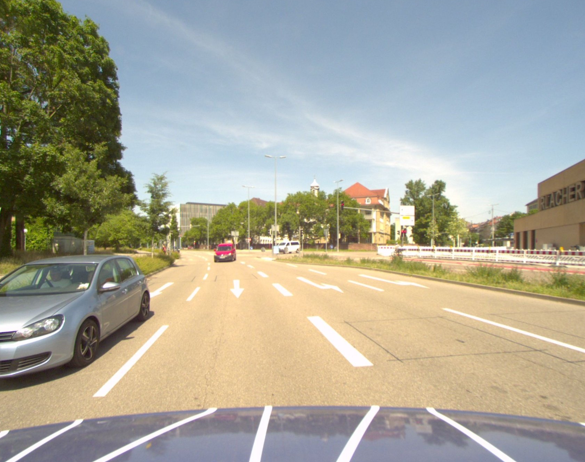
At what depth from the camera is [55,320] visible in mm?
3662

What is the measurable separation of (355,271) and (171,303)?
1151cm

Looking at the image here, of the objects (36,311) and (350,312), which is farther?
(350,312)

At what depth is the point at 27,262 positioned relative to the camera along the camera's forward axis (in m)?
18.7

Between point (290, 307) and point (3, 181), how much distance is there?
19.0 metres

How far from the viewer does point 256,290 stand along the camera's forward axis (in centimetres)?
1159

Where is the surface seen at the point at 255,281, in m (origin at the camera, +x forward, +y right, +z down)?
(14.24, -1.79, 2.35)

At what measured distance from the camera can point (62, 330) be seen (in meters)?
3.59

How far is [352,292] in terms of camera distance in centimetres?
1096

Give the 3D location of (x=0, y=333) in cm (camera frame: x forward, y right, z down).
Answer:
(327, -334, 117)

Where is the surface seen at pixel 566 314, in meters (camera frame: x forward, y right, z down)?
(7.43, 6.00, 1.88)

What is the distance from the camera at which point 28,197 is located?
16670mm

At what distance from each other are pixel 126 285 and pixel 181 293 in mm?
5157

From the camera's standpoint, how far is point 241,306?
8.54 m

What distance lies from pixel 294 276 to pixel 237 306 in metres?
8.12

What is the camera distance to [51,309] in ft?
12.9

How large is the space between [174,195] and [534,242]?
3745 centimetres

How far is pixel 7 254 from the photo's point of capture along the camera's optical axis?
22.4 metres

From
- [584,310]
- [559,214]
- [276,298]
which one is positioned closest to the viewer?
[584,310]

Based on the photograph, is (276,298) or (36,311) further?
(276,298)

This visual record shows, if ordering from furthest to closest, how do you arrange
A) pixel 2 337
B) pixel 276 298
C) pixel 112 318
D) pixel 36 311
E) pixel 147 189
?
1. pixel 147 189
2. pixel 276 298
3. pixel 112 318
4. pixel 36 311
5. pixel 2 337

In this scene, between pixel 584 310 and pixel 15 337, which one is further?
pixel 584 310

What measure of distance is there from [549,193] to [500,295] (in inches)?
1146
